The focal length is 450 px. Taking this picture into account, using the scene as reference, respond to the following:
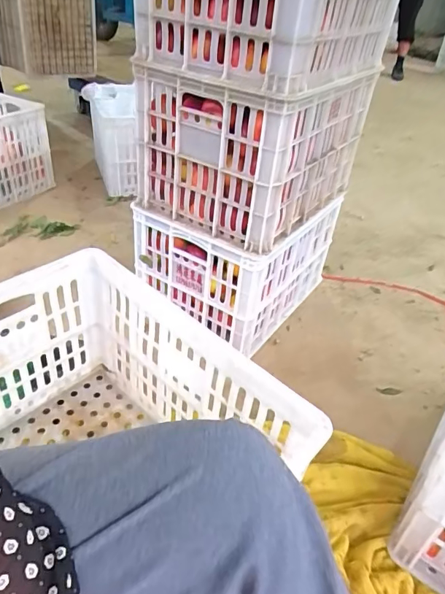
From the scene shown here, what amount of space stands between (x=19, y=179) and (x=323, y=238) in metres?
1.097

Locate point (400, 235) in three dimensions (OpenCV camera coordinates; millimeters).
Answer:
(650, -226, 1651)

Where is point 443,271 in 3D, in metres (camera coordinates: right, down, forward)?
(0.722, -0.082, 1.472)

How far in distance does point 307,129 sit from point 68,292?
529 mm

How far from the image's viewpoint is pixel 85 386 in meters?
0.922

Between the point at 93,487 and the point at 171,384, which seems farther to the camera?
the point at 171,384

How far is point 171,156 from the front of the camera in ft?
3.003

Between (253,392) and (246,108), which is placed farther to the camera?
(246,108)

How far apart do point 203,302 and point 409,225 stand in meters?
1.022

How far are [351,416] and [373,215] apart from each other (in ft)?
3.239

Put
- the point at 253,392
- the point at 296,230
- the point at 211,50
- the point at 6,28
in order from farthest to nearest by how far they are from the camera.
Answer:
the point at 6,28
the point at 296,230
the point at 211,50
the point at 253,392

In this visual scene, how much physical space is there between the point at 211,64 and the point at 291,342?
670 millimetres

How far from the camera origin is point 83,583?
30.5cm

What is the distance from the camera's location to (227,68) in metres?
0.777

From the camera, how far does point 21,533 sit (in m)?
0.273

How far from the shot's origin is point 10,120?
59.78 inches

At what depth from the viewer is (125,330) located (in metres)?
0.806

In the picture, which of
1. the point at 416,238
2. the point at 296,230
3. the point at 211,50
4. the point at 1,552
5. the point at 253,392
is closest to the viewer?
the point at 1,552

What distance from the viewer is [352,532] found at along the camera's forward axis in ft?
2.374

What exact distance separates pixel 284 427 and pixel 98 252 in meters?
0.425

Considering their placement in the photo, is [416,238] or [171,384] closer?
[171,384]

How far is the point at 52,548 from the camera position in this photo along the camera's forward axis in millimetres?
290

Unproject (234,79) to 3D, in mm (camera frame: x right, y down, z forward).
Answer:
(21, -375, 781)
